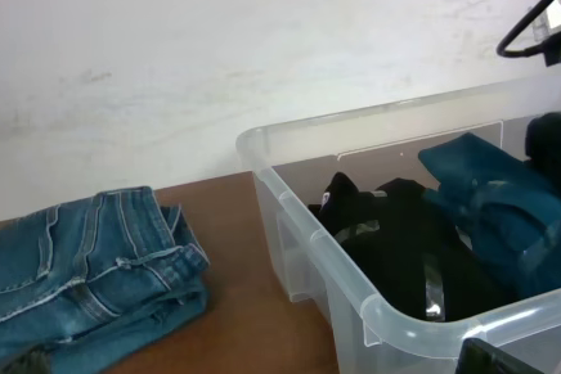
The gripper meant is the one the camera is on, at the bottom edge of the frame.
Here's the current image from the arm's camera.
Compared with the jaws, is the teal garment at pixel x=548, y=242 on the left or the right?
right

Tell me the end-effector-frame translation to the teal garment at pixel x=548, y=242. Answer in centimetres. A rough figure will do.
right: 21 cm, down: 8 cm and forward: 19 cm

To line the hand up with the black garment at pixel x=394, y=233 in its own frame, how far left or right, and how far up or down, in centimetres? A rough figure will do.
right: 11 cm and down: 9 cm

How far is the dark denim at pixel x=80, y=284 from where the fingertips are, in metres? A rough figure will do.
~0.27 m

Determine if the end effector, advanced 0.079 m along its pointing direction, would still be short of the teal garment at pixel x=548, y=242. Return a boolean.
true

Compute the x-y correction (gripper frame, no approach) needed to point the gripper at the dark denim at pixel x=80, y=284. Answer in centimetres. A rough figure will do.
left: 14 cm and down: 12 cm

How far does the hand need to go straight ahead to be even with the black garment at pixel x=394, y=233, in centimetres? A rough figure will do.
~22 cm

